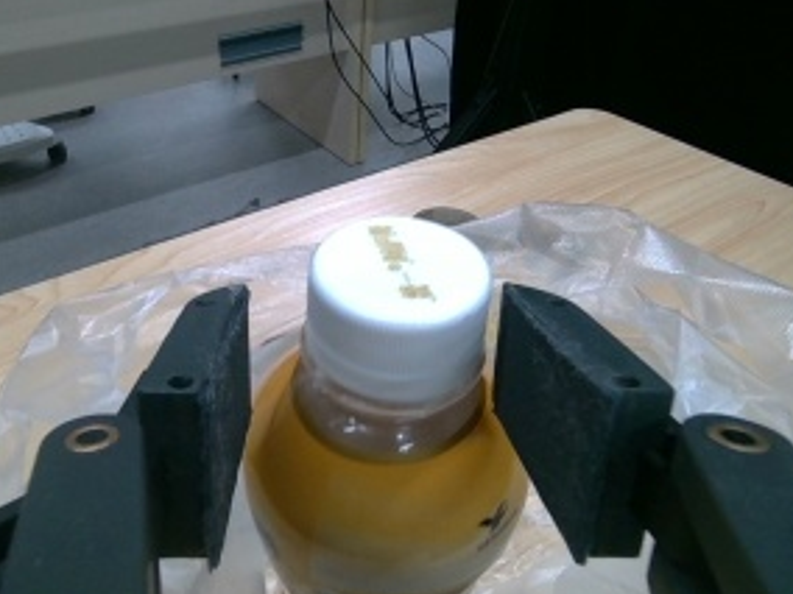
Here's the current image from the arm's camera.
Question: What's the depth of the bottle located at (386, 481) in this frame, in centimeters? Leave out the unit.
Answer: 8.6

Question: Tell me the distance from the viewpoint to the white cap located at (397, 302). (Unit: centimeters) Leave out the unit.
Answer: 7.6

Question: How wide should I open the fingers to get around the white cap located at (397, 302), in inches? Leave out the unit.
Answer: 0.9

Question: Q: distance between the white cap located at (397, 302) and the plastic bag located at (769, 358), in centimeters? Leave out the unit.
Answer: 22.3

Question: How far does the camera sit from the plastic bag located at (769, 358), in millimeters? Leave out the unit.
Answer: 227

